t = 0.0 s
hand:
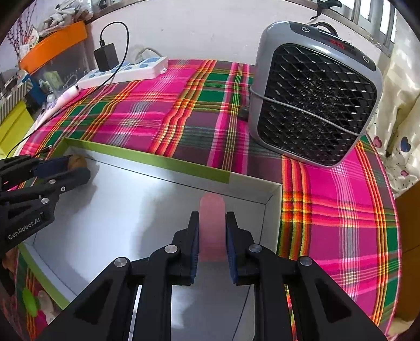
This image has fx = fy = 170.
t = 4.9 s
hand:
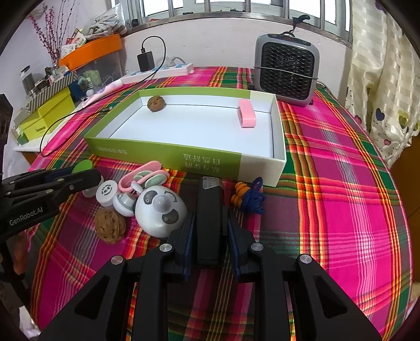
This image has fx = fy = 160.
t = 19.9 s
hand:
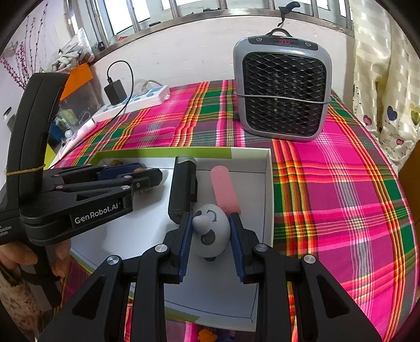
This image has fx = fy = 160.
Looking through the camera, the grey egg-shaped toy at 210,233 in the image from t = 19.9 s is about 10.6 cm away.
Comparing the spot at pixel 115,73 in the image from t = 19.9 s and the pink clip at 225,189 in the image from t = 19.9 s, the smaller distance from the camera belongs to the pink clip at 225,189 in the image from t = 19.9 s.
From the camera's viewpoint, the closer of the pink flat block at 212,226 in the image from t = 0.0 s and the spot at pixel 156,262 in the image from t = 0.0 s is the spot at pixel 156,262 in the image from t = 0.0 s.
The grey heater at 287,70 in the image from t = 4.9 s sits 20.5 cm from the camera.
